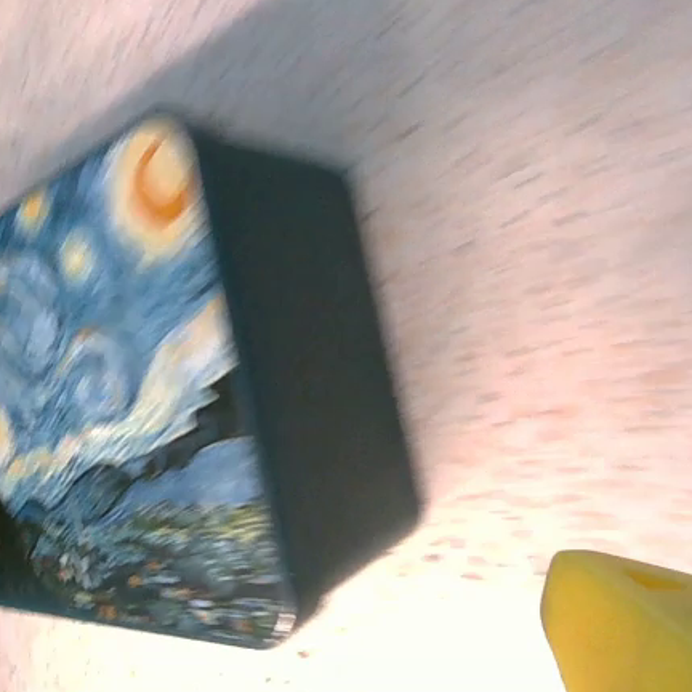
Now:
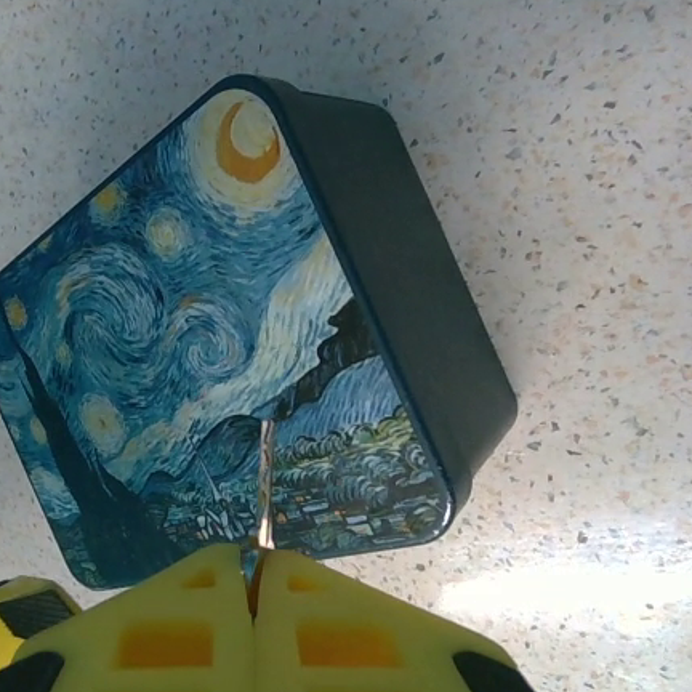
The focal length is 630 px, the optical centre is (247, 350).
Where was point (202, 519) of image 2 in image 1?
[65, 560]
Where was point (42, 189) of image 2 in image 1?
[23, 179]
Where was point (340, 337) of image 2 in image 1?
[218, 407]
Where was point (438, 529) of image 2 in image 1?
[270, 638]
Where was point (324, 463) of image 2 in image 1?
[181, 535]
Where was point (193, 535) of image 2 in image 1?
[53, 574]
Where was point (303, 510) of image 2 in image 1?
[155, 578]
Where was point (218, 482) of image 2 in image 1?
[84, 526]
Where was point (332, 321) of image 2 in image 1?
[212, 388]
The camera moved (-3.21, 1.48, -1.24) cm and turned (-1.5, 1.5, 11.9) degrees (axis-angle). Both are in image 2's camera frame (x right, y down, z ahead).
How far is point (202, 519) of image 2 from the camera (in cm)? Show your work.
In image 1: (65, 560)
Lens distortion: small
Corrected for the turn = (65, 560) rotated by (1.5, -1.5, -11.9) degrees = (94, 578)
Parallax in x = 94 − 202 = -108 px
Pixels from centre = 94 − 247 = -153 px
Depth = (focal length × move right − pixels from centre × move ahead) / parallax = (630 × (-3.21) − (-153) × (-1.24)) / (-108) = (-2022.3 − 189.72) / (-108) = -2212.02 / (-108) = 20.5 cm
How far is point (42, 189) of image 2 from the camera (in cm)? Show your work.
In image 1: (23, 179)
Lens distortion: small
Corrected for the turn = (23, 179) rotated by (1.5, -1.5, -11.9) degrees = (-30, 212)
Parallax in x = -30 − 42 = -72 px
Pixels from centre = -30 − 247 = -277 px
Depth = (focal length × move right − pixels from centre × move ahead) / parallax = (630 × (-3.21) − (-277) × (-1.24)) / (-72) = (-2022.3 − 343.48) / (-72) = -2365.78 / (-72) = 32.9 cm
